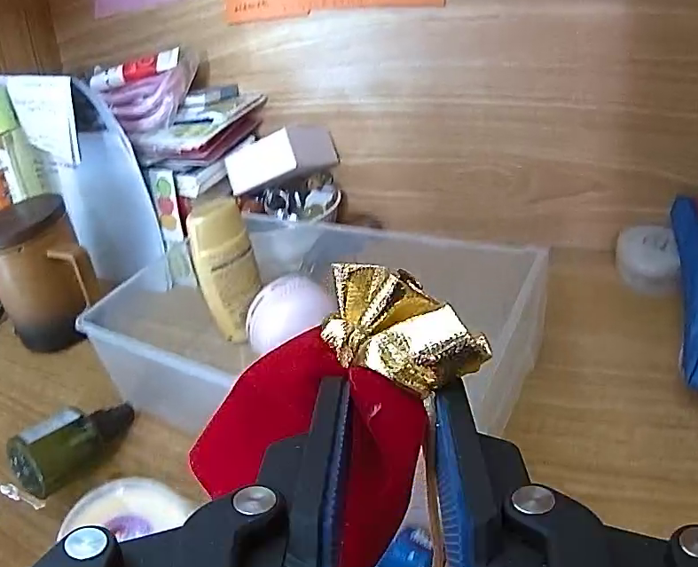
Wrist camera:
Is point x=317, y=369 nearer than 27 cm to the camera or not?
yep
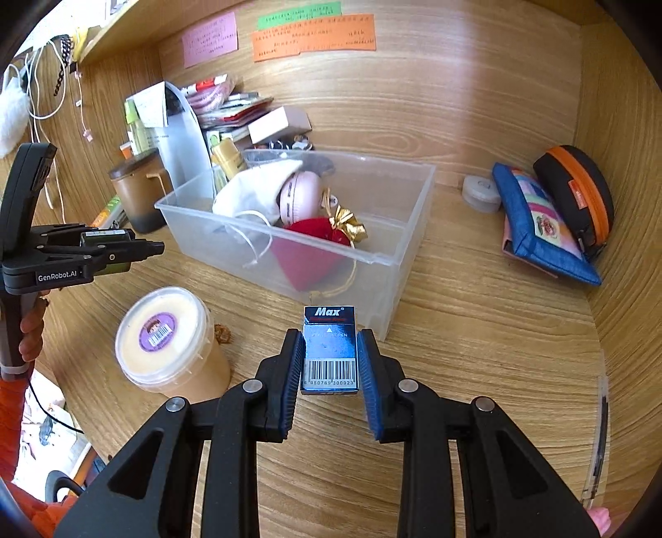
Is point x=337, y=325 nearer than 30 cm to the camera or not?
yep
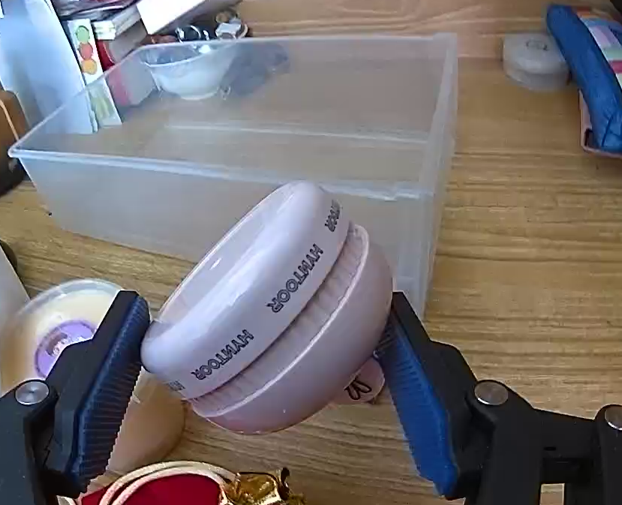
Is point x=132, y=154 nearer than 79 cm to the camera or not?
yep
